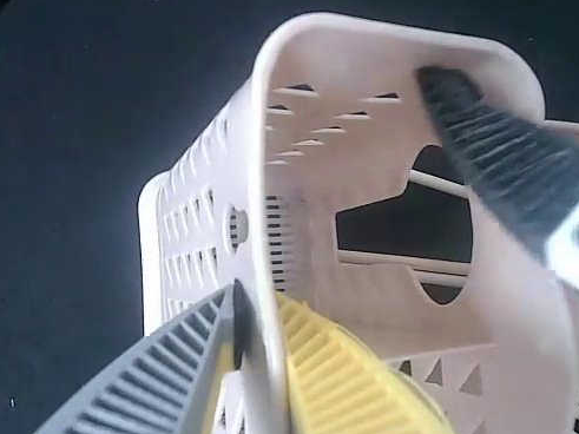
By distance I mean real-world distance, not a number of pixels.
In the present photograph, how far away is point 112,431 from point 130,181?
26.0cm

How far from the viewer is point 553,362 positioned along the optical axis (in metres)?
0.158

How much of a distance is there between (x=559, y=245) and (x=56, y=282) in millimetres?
300

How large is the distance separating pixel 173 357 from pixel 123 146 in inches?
10.06

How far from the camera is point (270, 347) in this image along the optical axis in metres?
0.113

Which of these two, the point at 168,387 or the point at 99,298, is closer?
the point at 168,387

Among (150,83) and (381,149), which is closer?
(381,149)

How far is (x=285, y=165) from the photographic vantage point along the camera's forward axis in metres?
0.254

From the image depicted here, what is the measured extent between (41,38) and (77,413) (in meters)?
0.335

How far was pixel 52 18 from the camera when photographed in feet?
1.179

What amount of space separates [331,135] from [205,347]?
0.426 ft

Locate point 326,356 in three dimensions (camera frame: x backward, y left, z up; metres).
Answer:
(-0.106, -0.007, -0.028)

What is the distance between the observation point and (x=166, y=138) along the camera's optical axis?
32.8cm

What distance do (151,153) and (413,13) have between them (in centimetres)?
17.3

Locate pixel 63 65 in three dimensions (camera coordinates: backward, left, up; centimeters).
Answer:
(-35.2, 14.6, 9.8)

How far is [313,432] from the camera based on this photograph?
0.087 metres

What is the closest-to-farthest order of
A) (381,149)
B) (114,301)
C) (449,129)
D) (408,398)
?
(408,398)
(449,129)
(381,149)
(114,301)

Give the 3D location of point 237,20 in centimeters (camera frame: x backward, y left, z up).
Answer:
(-32.3, 3.1, 11.8)

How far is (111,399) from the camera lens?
0.300 feet

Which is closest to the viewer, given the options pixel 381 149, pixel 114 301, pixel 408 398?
pixel 408 398

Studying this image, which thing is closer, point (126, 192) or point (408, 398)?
point (408, 398)

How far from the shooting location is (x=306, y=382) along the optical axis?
9.9cm

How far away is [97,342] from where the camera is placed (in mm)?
322
